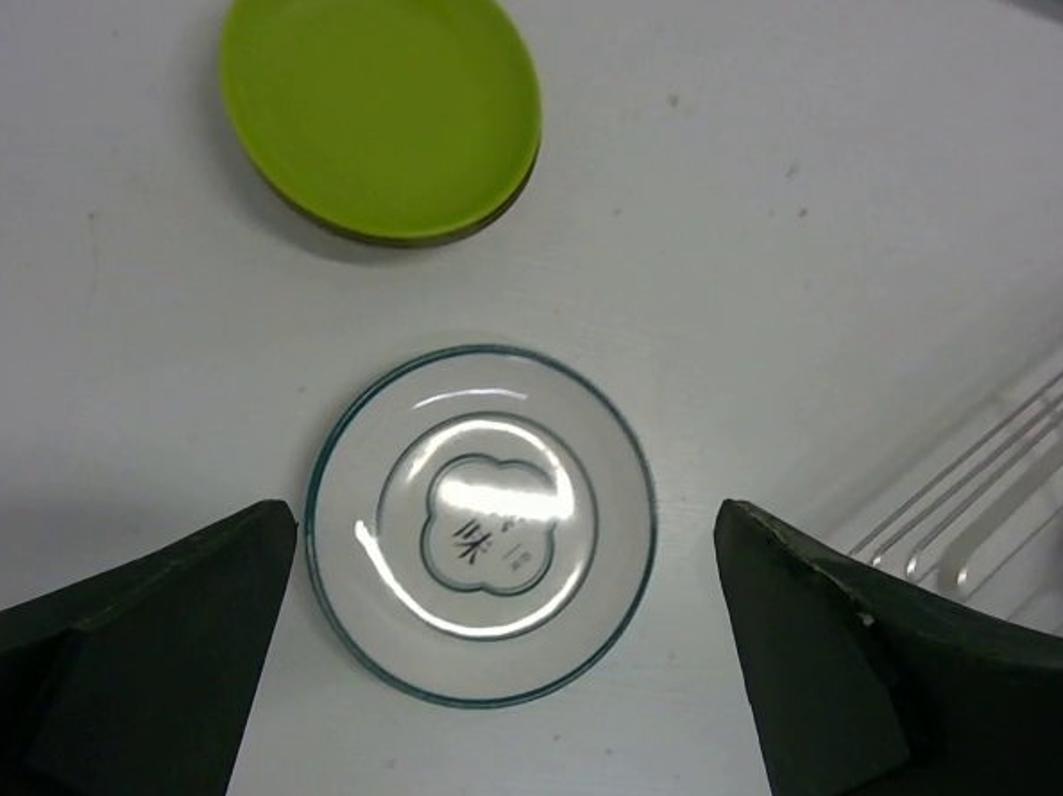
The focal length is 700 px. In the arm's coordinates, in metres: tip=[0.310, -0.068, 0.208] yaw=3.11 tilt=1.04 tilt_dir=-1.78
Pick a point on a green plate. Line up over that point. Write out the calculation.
Green plate: at (389, 115)
Going straight down, the gripper lands at: (395, 523)
Error right in the image ≈ -0.011 m
Error up in the image ≈ 0.200 m
Image right, in the arm's axes = (cos(yaw), sin(yaw)) = (cos(3.11), sin(3.11)) = (-1.000, 0.032)
Image up, in the arm's axes = (-sin(yaw), cos(yaw)) = (-0.032, -1.000)
Move = error right × image right + error up × image up = -0.011 × (-1.000, 0.032) + 0.200 × (-0.032, -1.000) = (0.005, -0.200) m
New position = tip + move = (0.310, -0.068) + (0.005, -0.200) = (0.315, -0.268) m
Distance to move = √(0.005² + (-0.200)²) = 0.200 m
Lined up already (within 0.02 m)? 0.200 ≥ 0.02, so no
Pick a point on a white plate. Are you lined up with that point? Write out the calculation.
White plate: at (480, 519)
Going straight down, the gripper lands at: (395, 523)
Error right in the image ≈ 0.043 m
Error up in the image ≈ 0.002 m
Image right, in the arm's axes = (cos(yaw), sin(yaw)) = (cos(3.11), sin(3.11)) = (-1.000, 0.032)
Image up, in the arm's axes = (-sin(yaw), cos(yaw)) = (-0.032, -1.000)
Move = error right × image right + error up × image up = 0.043 × (-1.000, 0.032) + 0.002 × (-0.032, -1.000) = (-0.043, -0.001) m
New position = tip + move = (0.310, -0.068) + (-0.043, -0.001) = (0.267, -0.069) m
Distance to move = √((-0.043)² + (-0.001)²) = 0.043 m
Lined up (within 0.02 m)? 0.043 ≥ 0.02, so no
